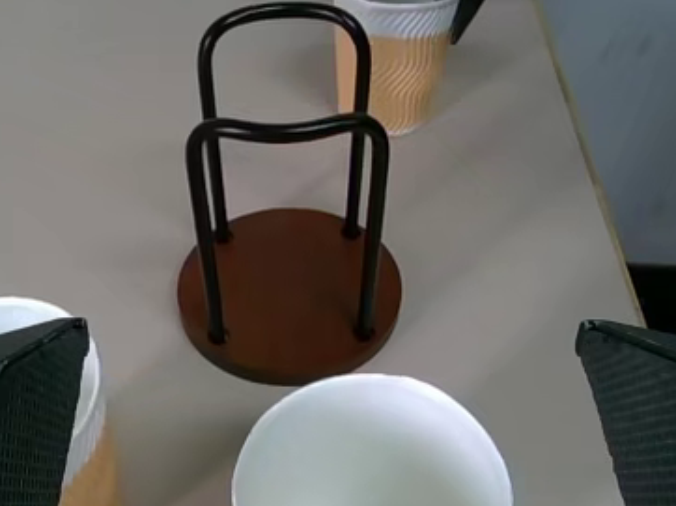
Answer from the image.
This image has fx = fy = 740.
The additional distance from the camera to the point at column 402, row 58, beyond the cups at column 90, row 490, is 18.5cm.
